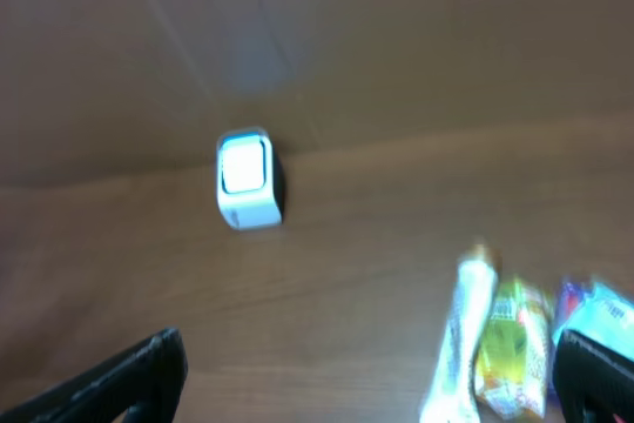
Input: Which gripper-frame move puts the fingers right at the white Pantene tube? (Unit: millimetres)
Output: right: 82; down: 262; forward: 196
